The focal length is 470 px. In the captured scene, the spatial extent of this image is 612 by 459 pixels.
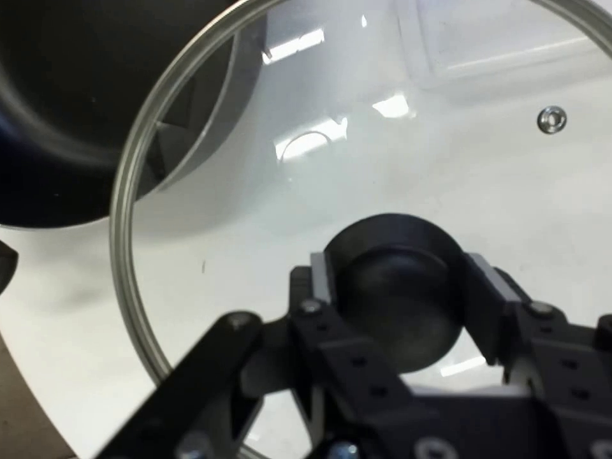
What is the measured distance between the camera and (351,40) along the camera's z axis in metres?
0.31

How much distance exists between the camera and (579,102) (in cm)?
30.7

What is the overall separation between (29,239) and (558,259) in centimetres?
41.1

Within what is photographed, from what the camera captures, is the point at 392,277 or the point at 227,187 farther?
the point at 227,187

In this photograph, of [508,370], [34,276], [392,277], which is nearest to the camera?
[508,370]

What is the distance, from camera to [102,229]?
0.37 m

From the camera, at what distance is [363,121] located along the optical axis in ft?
1.08

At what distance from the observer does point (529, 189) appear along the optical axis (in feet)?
1.08

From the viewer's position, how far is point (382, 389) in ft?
0.29

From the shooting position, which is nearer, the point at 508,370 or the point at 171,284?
the point at 508,370

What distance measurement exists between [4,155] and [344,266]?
0.952 ft

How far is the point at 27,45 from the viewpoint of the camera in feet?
1.10

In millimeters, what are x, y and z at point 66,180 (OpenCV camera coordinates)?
(-168, -35, 329)

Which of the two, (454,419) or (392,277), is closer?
(454,419)

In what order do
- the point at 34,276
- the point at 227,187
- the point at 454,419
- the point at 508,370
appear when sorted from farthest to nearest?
the point at 34,276 > the point at 227,187 > the point at 508,370 > the point at 454,419

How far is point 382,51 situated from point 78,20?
0.695ft

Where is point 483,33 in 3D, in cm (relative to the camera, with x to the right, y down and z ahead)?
(11.4, -12.6, 30.1)

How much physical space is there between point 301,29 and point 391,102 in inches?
3.05

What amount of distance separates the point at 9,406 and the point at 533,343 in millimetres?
1870

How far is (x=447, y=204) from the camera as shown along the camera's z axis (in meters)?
0.34

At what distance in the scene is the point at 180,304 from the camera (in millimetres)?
390

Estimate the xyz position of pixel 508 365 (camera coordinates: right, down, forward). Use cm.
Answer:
(5.6, 3.8, 13.0)

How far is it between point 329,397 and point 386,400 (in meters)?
0.02
